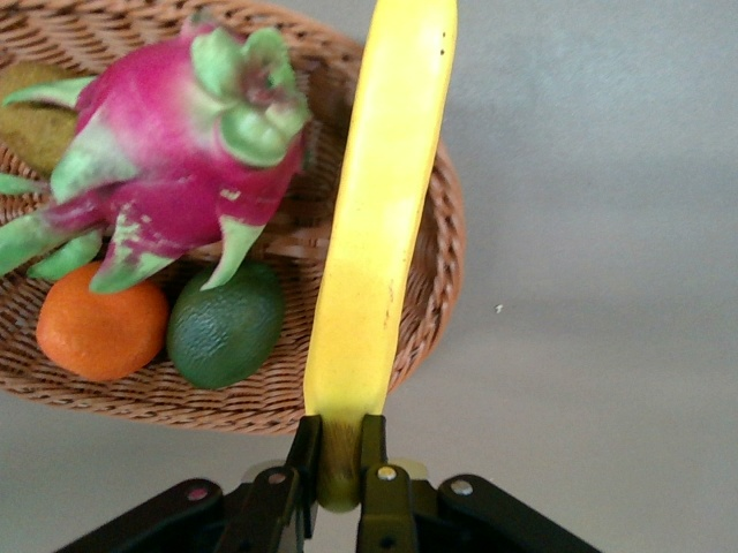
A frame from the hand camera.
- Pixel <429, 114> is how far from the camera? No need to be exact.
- 0.16 m
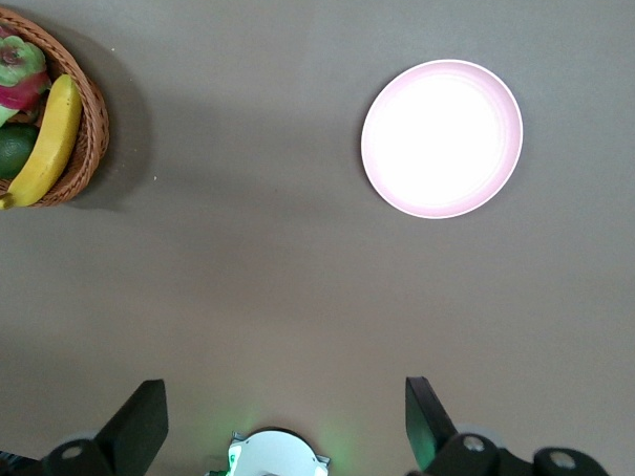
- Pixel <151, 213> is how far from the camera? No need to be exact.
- 0.61 m
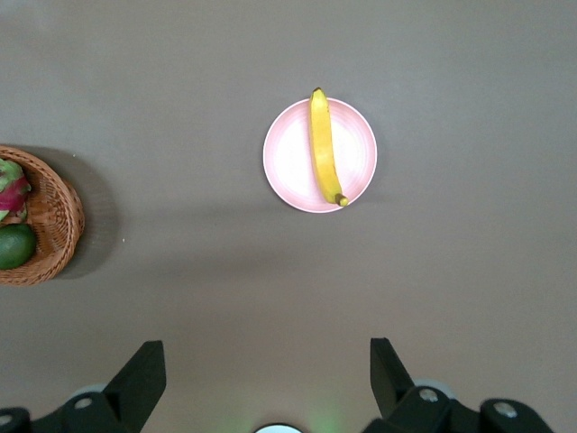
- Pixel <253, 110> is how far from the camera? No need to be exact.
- 0.61 m
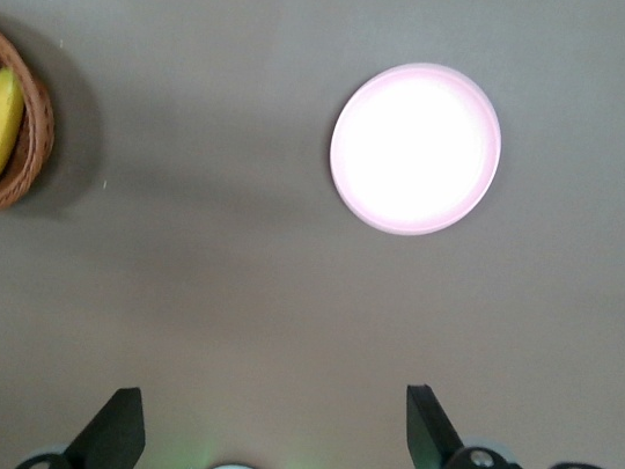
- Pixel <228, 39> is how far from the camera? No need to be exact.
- 0.52 m
